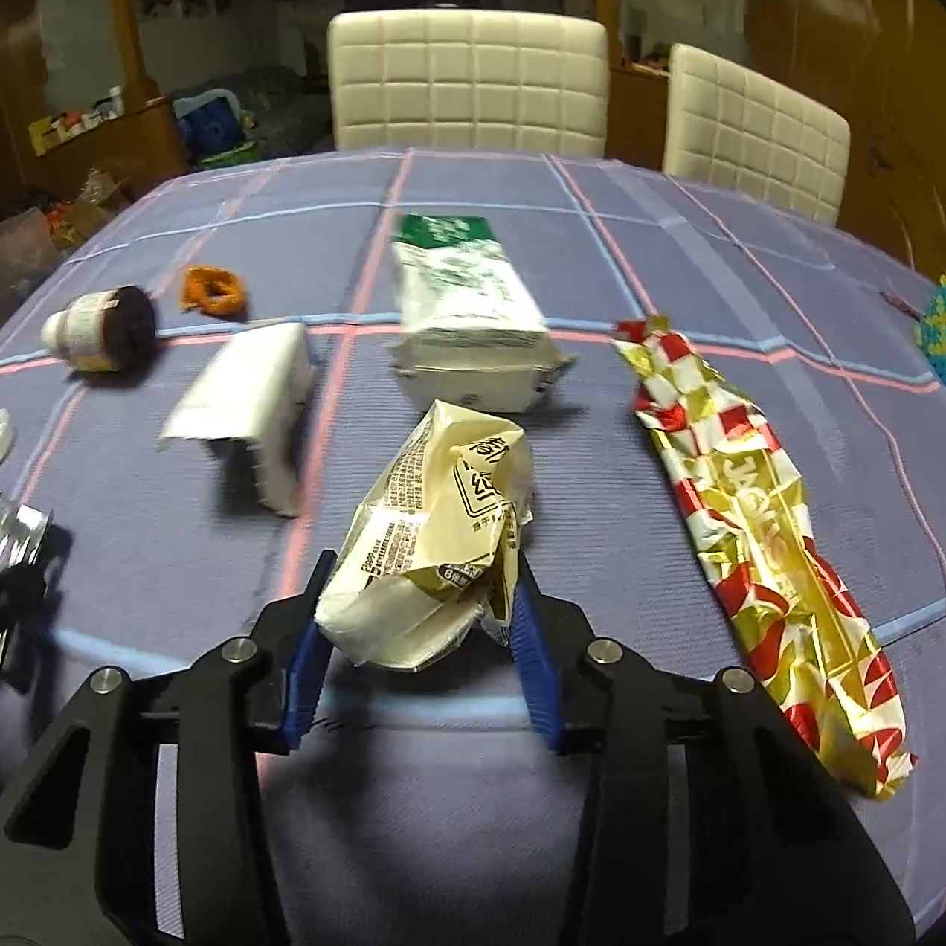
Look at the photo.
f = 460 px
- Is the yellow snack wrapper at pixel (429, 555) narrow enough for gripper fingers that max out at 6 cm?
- Yes
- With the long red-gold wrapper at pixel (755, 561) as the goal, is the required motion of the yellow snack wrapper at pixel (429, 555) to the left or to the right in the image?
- Right
